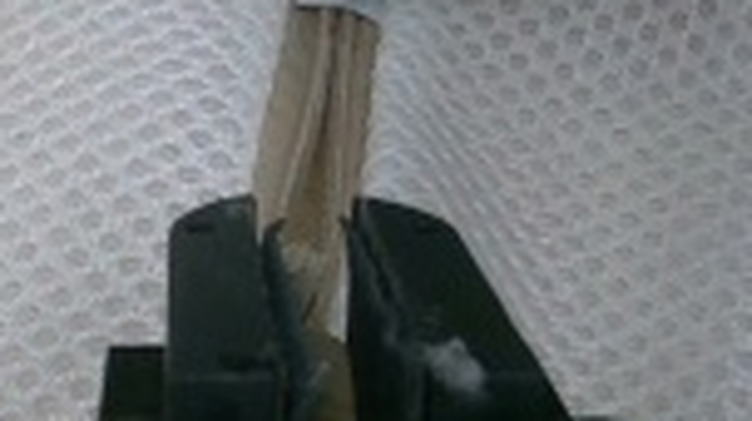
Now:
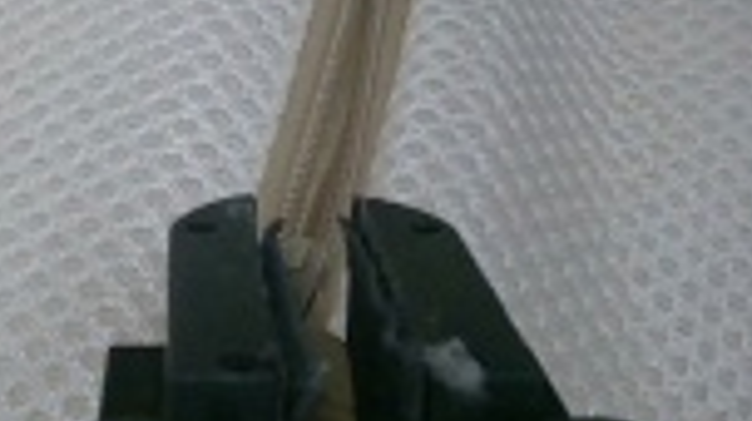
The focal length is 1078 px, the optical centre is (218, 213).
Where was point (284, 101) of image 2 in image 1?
out of view
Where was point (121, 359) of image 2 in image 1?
on the gripper
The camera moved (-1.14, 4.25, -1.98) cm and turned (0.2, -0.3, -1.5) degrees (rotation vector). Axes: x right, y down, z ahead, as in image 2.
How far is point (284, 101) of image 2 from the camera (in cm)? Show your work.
Match in image 1: out of view, so can't triangulate
Depth ≈ 14.6 cm
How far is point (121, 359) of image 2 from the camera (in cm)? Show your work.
Match in image 1: it moves with the camera, so can't triangulate
Depth ≈ 9.3 cm
